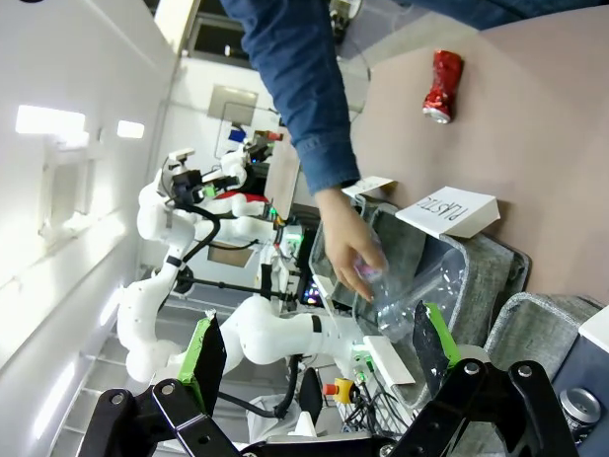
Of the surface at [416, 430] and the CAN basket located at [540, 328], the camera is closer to the surface at [416, 430].
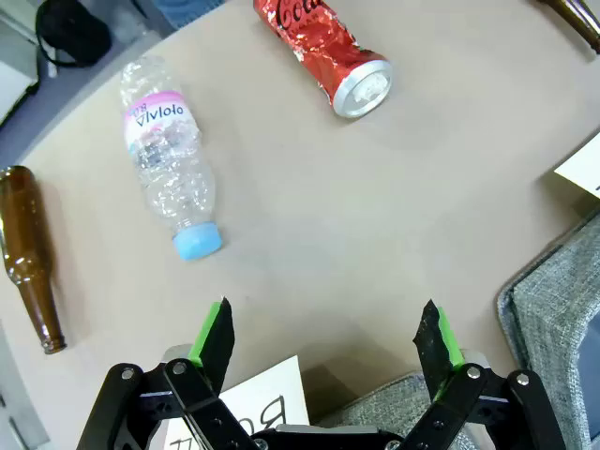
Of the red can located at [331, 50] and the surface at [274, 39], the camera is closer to the red can located at [331, 50].
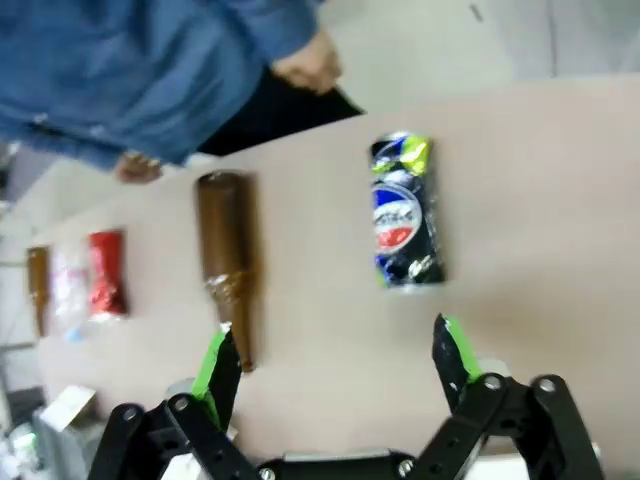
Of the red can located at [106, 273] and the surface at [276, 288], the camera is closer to the surface at [276, 288].
